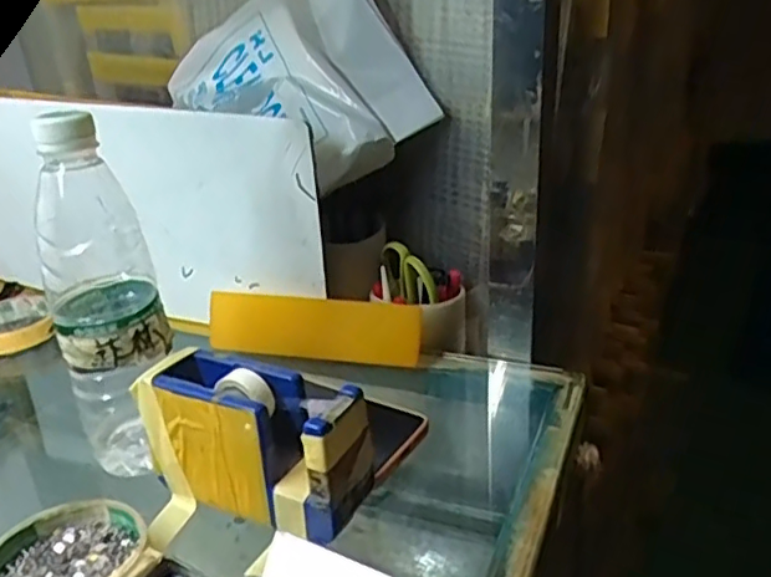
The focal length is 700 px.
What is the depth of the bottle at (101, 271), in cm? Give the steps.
Endpoints: (49, 112), (150, 472)
Physical size ≈ 23.1 cm
Size in pixels = sqrt((150 - 49)^2 + (472 - 112)^2) = 374 px
Depth = focal length * physical size / size in pixels = 700 * 23.1 / 374 = 43.2 cm
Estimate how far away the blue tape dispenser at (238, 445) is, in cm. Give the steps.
Endpoints: (132, 394), (374, 454)
Physical size ≈ 14.4 cm
Size in pixels = sqrt((374 - 132)^2 + (454 - 394)^2) = 249 px
Depth = focal length * physical size / size in pixels = 700 * 14.4 / 249 = 40.5 cm
